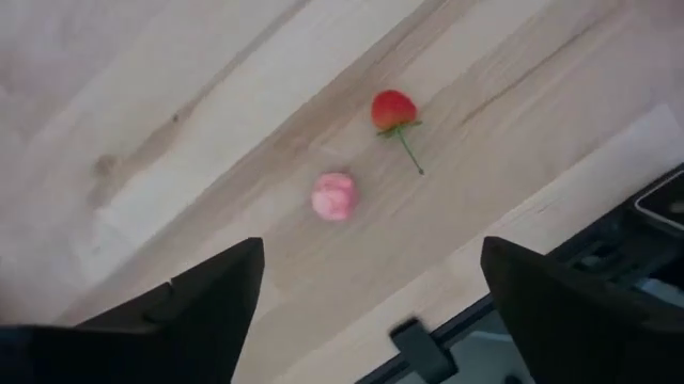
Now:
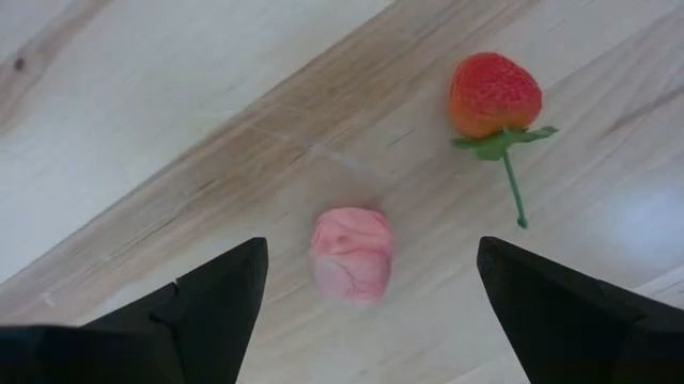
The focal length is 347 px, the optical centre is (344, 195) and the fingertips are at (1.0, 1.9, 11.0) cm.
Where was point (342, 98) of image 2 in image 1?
[323, 119]
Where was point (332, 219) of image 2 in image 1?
[322, 178]
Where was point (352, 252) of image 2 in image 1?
[331, 190]
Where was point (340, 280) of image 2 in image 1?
[326, 204]
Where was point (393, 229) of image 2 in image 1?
[357, 184]
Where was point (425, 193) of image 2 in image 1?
[373, 163]
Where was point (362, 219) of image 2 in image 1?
[337, 176]
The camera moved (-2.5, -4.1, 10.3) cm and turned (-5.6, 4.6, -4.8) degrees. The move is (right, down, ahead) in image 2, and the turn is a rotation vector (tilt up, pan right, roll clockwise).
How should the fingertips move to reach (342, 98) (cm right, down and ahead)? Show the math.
Match in image 1: (323, 119)
Lens distortion: small
With the camera's turn undone = (323, 119) rotated by (5.6, -4.6, 4.8) degrees = (302, 79)
Parallax in x = 302 - 342 = -40 px
Pixels from centre = 302 - 344 = -42 px
Depth = (focal length * move right - pixels from centre * move ahead) / parallax = (347 * (-2.5) - (-42) * 10.3) / (-40) = (-867.5 - (-432.6)) / (-40) = -434.9 / (-40) = 10.9 cm
Right of the camera = (x - centre x) * depth / focal length = (342 - 344) * 10.9 / 347 = -0.1 cm
Down from the camera = (y - centre y) * depth / focal length = (98 - 195) * 10.9 / 347 = -3.0 cm
From the fingertips = (right, down, depth) - fingertips = (-0.1, -3.0, 10.9) - (1.0, 1.9, 11.0) = (-1.1, -4.9, -0.1) cm
If I closed now, would that point be between the fingertips? no
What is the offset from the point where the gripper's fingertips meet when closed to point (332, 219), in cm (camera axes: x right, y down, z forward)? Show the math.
Match in image 1: (322, 178)
Lens distortion: small
With the camera's turn undone = (322, 178) rotated by (5.6, -4.6, 4.8) degrees = (296, 140)
Parallax in y = 140 - 219 = -79 px
Pixels from centre = 140 - 195 = -55 px
Depth = (focal length * move down - pixels from centre * move ahead) / parallax = (347 * (-4.1) - (-55) * 10.3) / (-79) = (-1422.7 - (-566.5)) / (-79) = -856.2 / (-79) = 10.8 cm
Right of the camera = (x - centre x) * depth / focal length = (332 - 344) * 10.8 / 347 = -0.4 cm
Down from the camera = (y - centre y) * depth / focal length = (219 - 195) * 10.8 / 347 = 0.7 cm
From the fingertips = (right, down, depth) - fingertips = (-0.4, 0.7, 10.8) - (1.0, 1.9, 11.0) = (-1.4, -1.2, -0.2) cm
If I closed now, would that point be between the fingertips? maybe
